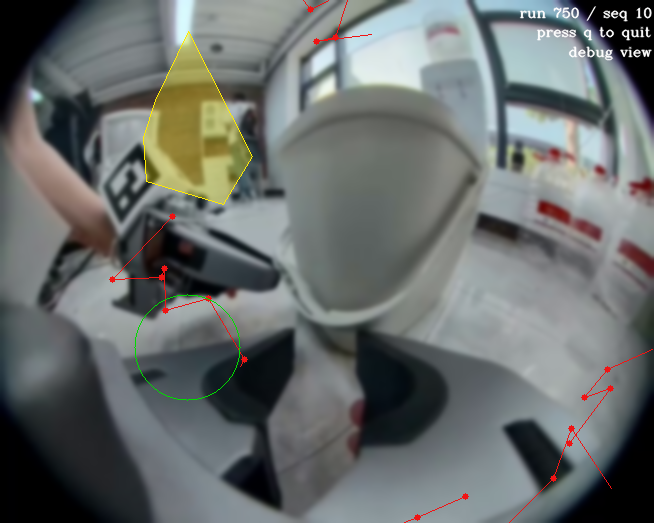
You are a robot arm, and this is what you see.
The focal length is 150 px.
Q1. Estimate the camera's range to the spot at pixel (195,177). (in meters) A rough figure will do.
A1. 2.2 metres

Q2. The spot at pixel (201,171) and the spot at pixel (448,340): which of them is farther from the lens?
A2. the spot at pixel (201,171)

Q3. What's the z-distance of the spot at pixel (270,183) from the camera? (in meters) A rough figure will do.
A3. 3.0 metres

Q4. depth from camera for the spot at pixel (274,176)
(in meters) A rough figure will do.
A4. 2.8 metres

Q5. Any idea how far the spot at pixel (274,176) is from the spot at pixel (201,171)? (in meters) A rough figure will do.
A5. 1.5 metres

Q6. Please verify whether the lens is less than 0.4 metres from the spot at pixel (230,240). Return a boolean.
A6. true

